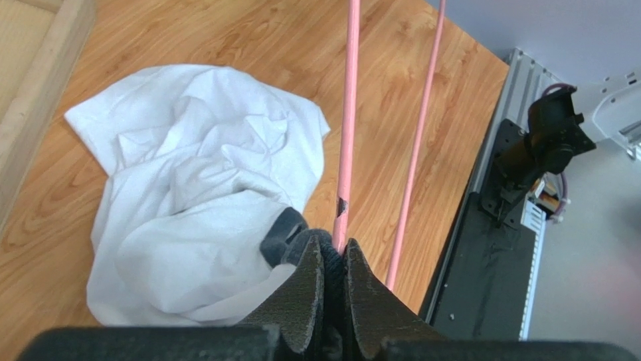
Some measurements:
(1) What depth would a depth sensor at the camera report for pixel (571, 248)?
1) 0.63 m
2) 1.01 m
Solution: 1
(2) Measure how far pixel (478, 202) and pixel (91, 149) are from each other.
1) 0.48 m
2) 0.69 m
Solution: 1
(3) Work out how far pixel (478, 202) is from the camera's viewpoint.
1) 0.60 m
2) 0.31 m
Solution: 1
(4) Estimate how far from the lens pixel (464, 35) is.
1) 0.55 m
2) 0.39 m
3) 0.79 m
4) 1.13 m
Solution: 3
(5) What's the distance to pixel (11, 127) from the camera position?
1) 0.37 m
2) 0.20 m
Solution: 1
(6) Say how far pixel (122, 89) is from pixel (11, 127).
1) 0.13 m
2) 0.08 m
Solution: 1
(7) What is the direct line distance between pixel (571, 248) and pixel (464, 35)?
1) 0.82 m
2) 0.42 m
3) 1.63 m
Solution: 2
